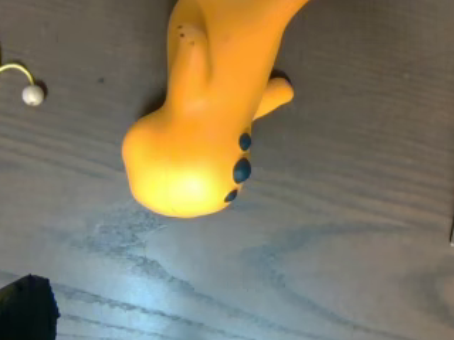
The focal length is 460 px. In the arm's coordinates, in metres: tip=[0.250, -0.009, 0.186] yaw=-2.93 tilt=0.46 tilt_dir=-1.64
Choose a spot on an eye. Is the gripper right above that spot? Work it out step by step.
Eye: pixel (241, 167)
Where the gripper would land: (225, 201)
Offset right in the picture ≈ 0.008 m
Offset up in the picture ≈ 0.017 m
Picture right, in the arm's axes = (cos(yaw), sin(yaw)) = (cos(-2.93), sin(-2.93)) = (-0.978, -0.210)
Picture up, in the arm's axes = (-sin(yaw), cos(yaw)) = (0.210, -0.978)
Move = offset right × picture right + offset up × picture up = 0.008 × (-0.978, -0.210) + 0.017 × (0.210, -0.978) = (-0.004, -0.018) m
New position = tip + move = (0.250, -0.009) + (-0.004, -0.018) = (0.246, -0.027) m
Distance to move = √((-0.004)² + (-0.018)²) = 0.018 m
Lined up (within 0.02 m)? 0.018 < 0.02, so yes
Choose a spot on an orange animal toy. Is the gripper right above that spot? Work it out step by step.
Orange animal toy: pixel (187, 140)
Where the gripper would land: (225, 201)
Offset right in the picture ≈ -0.019 m
Offset up in the picture ≈ 0.031 m
Picture right, in the arm's axes = (cos(yaw), sin(yaw)) = (cos(-2.93), sin(-2.93)) = (-0.978, -0.210)
Picture up, in the arm's axes = (-sin(yaw), cos(yaw)) = (0.210, -0.978)
Move = offset right × picture right + offset up × picture up = -0.019 × (-0.978, -0.210) + 0.031 × (0.210, -0.978) = (0.025, -0.026) m
New position = tip + move = (0.250, -0.009) + (0.025, -0.026) = (0.275, -0.035) m
Distance to move = √(0.025² + (-0.026)²) = 0.036 m
Lined up (within 0.02 m)? 0.036 ≥ 0.02, so no
